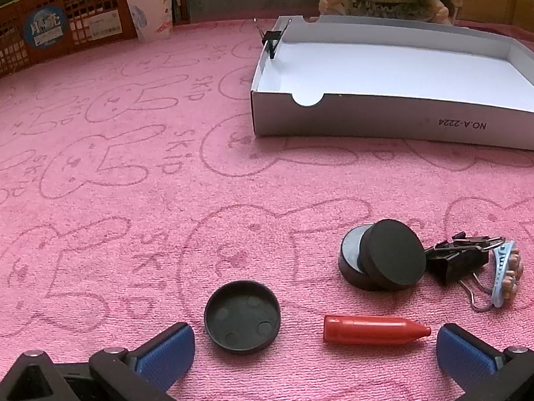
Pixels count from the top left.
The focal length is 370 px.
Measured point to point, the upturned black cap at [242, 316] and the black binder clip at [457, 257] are 103 millimetres apart.
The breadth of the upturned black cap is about 34 millimetres.
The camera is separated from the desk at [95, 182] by 229 millimetres.
